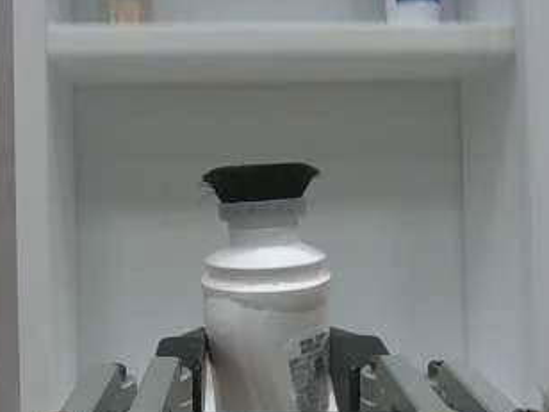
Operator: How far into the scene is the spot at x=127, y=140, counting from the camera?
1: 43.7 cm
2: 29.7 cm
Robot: 1: 43.7 cm
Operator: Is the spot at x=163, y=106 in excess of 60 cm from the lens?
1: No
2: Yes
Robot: 1: No
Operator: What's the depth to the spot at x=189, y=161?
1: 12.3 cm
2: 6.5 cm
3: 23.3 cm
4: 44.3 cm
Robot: 4: 44.3 cm
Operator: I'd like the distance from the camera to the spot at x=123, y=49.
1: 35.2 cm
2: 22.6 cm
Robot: 1: 35.2 cm
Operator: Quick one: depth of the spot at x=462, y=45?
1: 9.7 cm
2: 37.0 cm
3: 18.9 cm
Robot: 2: 37.0 cm
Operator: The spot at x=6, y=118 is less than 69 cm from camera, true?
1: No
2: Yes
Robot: 2: Yes
